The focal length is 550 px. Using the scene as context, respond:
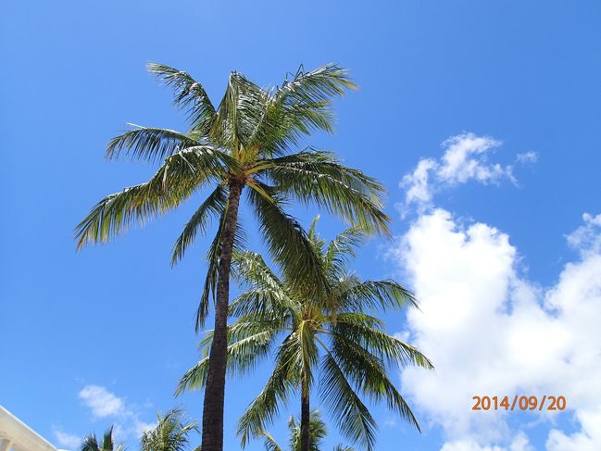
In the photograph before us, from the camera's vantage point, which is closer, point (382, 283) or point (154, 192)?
point (154, 192)

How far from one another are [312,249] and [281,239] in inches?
24.7

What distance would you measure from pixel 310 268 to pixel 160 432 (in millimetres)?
14194

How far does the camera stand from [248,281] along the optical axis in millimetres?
15009

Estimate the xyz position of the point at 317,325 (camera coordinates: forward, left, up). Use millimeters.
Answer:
(15281, -461, -2769)

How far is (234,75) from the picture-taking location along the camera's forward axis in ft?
34.3

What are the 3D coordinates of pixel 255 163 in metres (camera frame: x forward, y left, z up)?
(10.66, 0.88, 1.20)

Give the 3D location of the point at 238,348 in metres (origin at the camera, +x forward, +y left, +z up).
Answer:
(14.90, 1.67, -3.32)

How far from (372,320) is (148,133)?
27.0 feet

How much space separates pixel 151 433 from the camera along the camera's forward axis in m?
21.4

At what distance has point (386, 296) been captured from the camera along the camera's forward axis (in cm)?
1601

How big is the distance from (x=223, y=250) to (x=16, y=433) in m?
6.00

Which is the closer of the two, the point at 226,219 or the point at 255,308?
the point at 226,219

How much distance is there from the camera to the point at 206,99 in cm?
1153

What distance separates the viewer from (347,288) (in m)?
15.9

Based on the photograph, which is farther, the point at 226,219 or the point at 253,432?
the point at 253,432

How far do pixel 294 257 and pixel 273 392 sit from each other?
6357 mm

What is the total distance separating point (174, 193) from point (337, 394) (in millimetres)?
7594

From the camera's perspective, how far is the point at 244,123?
1068cm

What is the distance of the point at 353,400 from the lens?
14640 mm

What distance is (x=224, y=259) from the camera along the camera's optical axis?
982 cm
